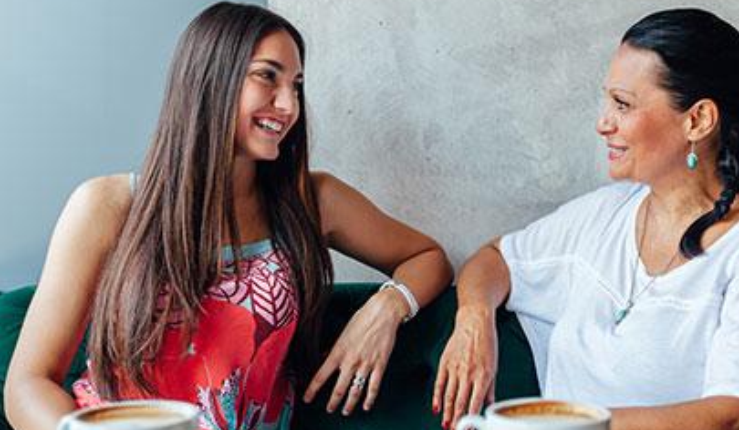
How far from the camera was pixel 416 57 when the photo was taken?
77.6 inches

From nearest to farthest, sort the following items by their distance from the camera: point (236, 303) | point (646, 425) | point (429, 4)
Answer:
point (646, 425) < point (236, 303) < point (429, 4)

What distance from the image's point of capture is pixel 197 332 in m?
1.55

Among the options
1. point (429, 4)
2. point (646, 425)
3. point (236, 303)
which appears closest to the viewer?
point (646, 425)

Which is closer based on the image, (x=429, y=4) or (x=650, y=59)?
(x=650, y=59)

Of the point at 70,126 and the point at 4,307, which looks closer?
the point at 4,307

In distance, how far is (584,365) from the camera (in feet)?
5.21

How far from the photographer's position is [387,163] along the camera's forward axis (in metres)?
1.99

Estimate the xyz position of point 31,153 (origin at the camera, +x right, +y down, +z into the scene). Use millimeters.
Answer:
(-767, -139, 2417)

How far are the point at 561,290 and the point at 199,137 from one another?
0.63 meters

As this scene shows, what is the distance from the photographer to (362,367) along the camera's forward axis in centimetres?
162

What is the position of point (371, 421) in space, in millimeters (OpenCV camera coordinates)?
(3, 329, 1673)

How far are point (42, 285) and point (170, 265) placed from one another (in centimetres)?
18

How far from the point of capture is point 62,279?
1511 mm

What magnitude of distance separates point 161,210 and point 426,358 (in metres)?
0.48

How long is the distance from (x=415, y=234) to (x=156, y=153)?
48 centimetres

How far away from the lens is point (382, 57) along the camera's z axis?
6.46 ft

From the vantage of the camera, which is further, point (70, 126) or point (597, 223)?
point (70, 126)

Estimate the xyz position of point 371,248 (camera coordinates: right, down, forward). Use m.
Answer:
(0.00, 0.06, 1.79)

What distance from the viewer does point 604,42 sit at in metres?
1.98

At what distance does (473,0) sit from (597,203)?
1.53 ft

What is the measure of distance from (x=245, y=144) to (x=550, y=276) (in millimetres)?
539

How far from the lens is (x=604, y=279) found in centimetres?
163
